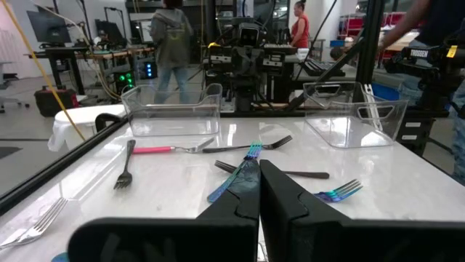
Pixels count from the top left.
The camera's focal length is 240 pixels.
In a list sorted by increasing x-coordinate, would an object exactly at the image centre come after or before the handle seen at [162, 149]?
After.
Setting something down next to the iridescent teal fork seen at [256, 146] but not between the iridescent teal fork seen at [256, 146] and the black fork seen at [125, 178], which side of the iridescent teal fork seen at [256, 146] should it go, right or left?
Right.
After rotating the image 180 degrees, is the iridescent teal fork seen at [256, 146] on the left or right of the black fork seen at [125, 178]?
Left.
